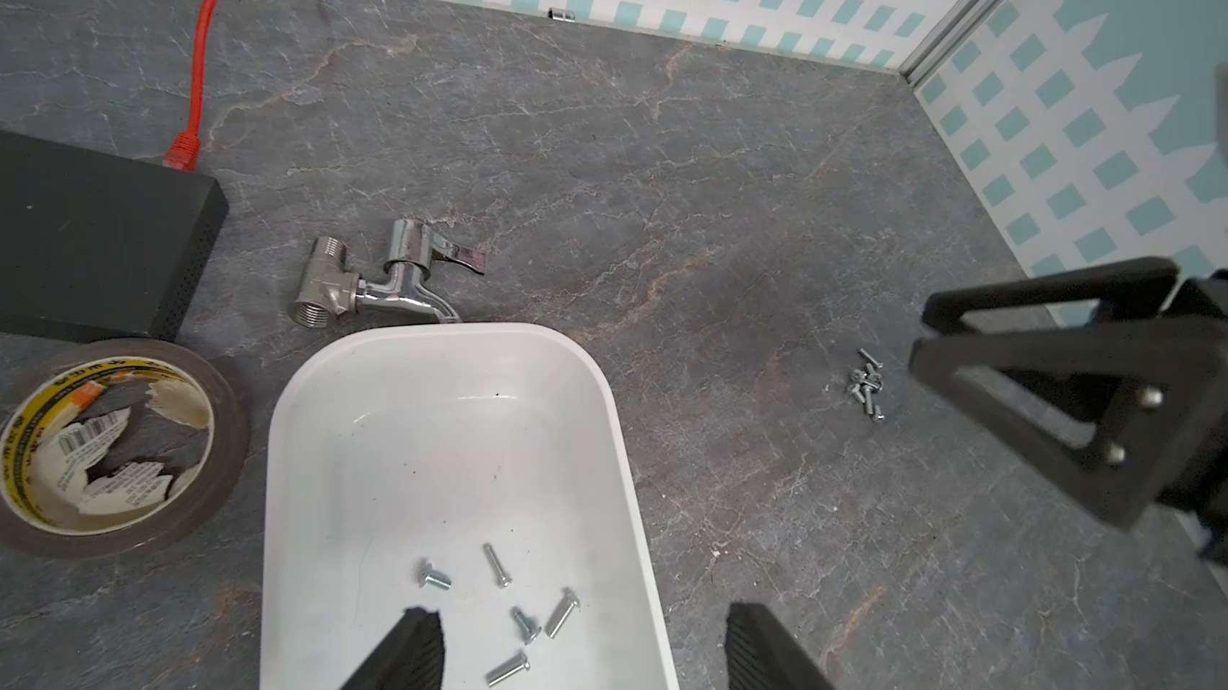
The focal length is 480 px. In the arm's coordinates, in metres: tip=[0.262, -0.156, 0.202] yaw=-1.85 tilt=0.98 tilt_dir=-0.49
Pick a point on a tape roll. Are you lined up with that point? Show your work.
Tape roll: at (16, 454)
Going straight down, the gripper lands at: (473, 634)
Offset right in the picture ≈ -0.213 m
Offset up in the picture ≈ 0.068 m
Picture right, in the arm's axes = (cos(yaw), sin(yaw)) = (cos(-1.85), sin(-1.85)) = (-0.276, -0.961)
Picture up, in the arm's axes = (-sin(yaw), cos(yaw)) = (0.961, -0.276)
Move = offset right × picture right + offset up × picture up = -0.213 × (-0.276, -0.961) + 0.068 × (0.961, -0.276) = (0.124, 0.186) m
Goal = tip + move = (0.262, -0.156) + (0.124, 0.186) = (0.386, 0.030) m
Distance to move = √(0.124² + 0.186²) = 0.224 m
Lined up (within 0.02 m)? 0.224 ≥ 0.02, so no
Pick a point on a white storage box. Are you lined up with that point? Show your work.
White storage box: at (448, 333)
Going straight down, the gripper lands at: (473, 634)
Offset right in the picture ≈ -0.032 m
Offset up in the picture ≈ 0.130 m
Picture right, in the arm's axes = (cos(yaw), sin(yaw)) = (cos(-1.85), sin(-1.85)) = (-0.276, -0.961)
Picture up, in the arm's axes = (-sin(yaw), cos(yaw)) = (0.961, -0.276)
Move = offset right × picture right + offset up × picture up = -0.032 × (-0.276, -0.961) + 0.130 × (0.961, -0.276) = (0.134, -0.005) m
Goal = tip + move = (0.262, -0.156) + (0.134, -0.005) = (0.396, -0.161) m
Distance to move = √(0.134² + (-0.005)²) = 0.134 m
Lined up (within 0.02 m)? 0.134 ≥ 0.02, so no
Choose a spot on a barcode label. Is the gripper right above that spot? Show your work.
Barcode label: at (85, 435)
Going straight down, the gripper lands at: (473, 634)
Offset right in the picture ≈ -0.193 m
Offset up in the picture ≈ 0.080 m
Picture right, in the arm's axes = (cos(yaw), sin(yaw)) = (cos(-1.85), sin(-1.85)) = (-0.276, -0.961)
Picture up, in the arm's axes = (-sin(yaw), cos(yaw)) = (0.961, -0.276)
Move = offset right × picture right + offset up × picture up = -0.193 × (-0.276, -0.961) + 0.080 × (0.961, -0.276) = (0.130, 0.163) m
Goal = tip + move = (0.262, -0.156) + (0.130, 0.163) = (0.392, 0.007) m
Distance to move = √(0.130² + 0.163²) = 0.208 m
Lined up (within 0.02 m)? 0.208 ≥ 0.02, so no
